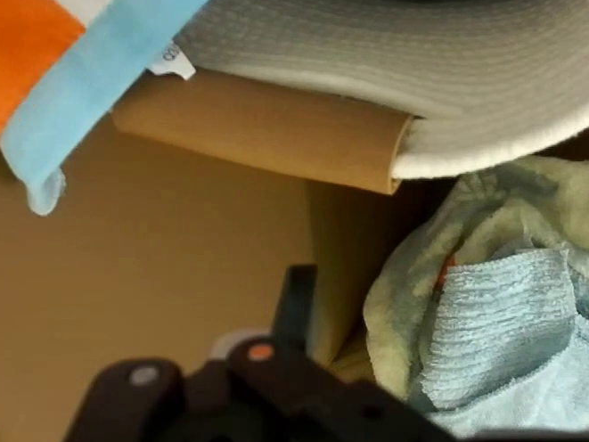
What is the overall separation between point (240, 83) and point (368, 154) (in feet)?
0.213

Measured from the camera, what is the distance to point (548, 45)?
0.887 feet

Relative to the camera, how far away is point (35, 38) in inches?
10.14

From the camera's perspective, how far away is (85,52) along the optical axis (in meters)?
0.257

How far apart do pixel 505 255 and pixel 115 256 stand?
7.97 inches

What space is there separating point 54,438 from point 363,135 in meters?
0.208

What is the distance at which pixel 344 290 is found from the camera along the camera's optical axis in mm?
436

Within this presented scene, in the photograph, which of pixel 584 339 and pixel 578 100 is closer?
pixel 578 100

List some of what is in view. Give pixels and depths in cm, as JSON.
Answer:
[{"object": "pale yellow-and-grey patterned cloth", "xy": [588, 216], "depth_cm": 32.6}, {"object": "brown handle", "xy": [269, 128], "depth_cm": 25.3}, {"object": "light blue cloth", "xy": [519, 342], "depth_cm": 33.8}]

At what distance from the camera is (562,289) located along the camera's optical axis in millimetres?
322

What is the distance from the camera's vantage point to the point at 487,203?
37.7cm

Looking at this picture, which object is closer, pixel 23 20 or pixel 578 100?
pixel 578 100

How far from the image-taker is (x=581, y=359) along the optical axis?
1.104 feet

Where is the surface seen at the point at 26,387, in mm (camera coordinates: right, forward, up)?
(-121, 318, -76)

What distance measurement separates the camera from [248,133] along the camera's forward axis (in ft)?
0.836

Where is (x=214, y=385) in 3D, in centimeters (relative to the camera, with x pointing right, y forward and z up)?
(-1.4, 11.7, -2.9)

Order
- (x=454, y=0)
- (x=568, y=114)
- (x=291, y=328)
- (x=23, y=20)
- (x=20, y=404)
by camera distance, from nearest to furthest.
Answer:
(x=291, y=328), (x=568, y=114), (x=23, y=20), (x=20, y=404), (x=454, y=0)

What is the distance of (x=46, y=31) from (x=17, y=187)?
0.284ft
